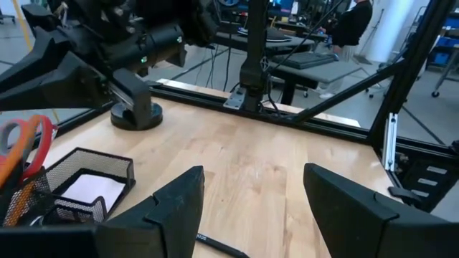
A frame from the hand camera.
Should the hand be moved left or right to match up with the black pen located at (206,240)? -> left
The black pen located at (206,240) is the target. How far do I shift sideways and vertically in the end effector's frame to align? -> left by 1.8 in and down by 7.8 in
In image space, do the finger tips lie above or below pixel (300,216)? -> above
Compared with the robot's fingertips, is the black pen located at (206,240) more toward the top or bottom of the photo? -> bottom
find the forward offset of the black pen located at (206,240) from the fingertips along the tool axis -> 6.1 in
